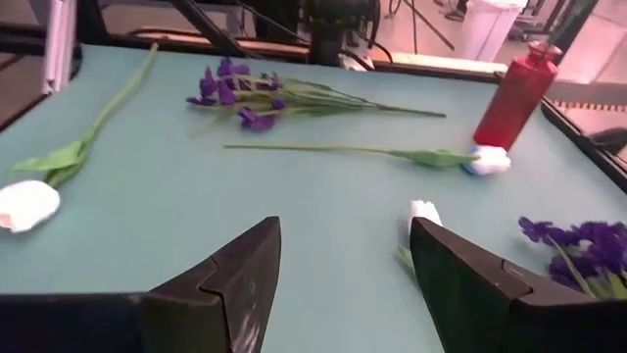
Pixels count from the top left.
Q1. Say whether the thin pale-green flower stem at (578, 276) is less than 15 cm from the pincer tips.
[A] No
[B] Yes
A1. A

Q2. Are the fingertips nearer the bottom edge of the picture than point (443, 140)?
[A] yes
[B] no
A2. A

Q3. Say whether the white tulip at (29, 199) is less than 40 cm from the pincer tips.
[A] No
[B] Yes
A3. B

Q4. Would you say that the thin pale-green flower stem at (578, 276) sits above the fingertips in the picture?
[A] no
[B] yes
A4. A

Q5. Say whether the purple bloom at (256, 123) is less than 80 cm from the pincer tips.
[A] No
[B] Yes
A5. B

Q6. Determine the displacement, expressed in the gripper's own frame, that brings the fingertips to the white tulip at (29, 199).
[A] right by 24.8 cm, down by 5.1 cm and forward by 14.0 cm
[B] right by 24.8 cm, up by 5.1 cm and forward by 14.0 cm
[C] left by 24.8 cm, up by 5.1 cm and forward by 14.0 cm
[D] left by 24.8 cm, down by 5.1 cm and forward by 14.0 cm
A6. D

